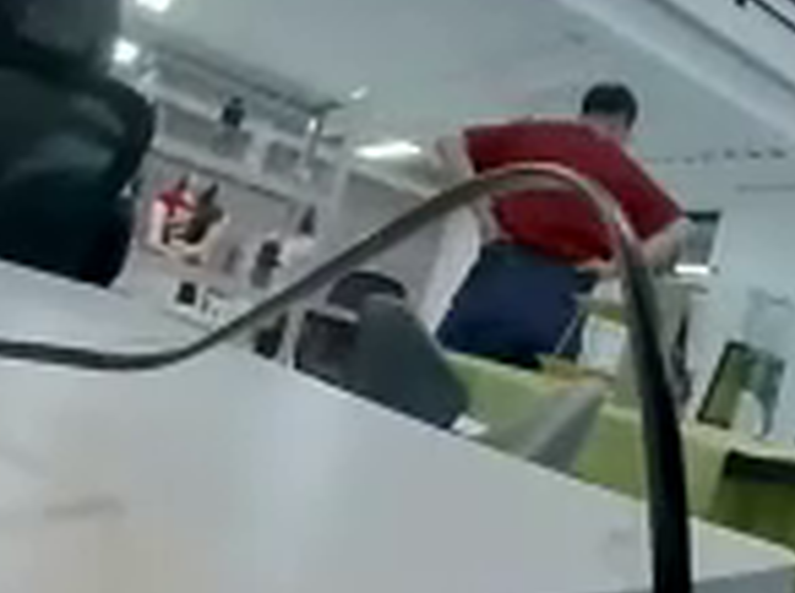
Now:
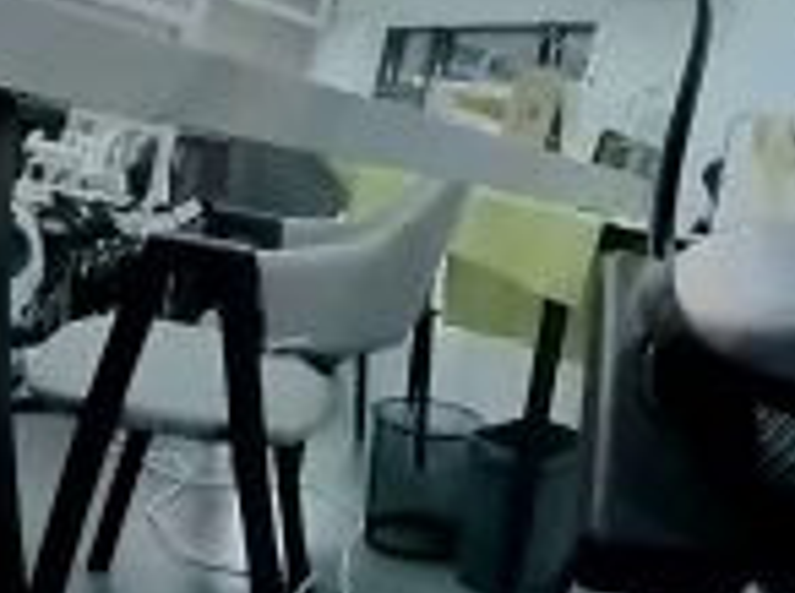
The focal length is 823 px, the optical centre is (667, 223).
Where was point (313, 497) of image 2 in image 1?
out of view
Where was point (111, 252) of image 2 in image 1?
hidden
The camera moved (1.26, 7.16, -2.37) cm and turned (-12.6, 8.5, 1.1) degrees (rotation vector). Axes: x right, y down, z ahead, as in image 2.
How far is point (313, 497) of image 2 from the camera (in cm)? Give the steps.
Same point in image 1: out of view, so can't triangulate
Depth by eye ≈ 164.2 cm
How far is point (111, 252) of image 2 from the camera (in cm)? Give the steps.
Same point in image 1: hidden, so can't triangulate
Depth by eye ≈ 223.7 cm
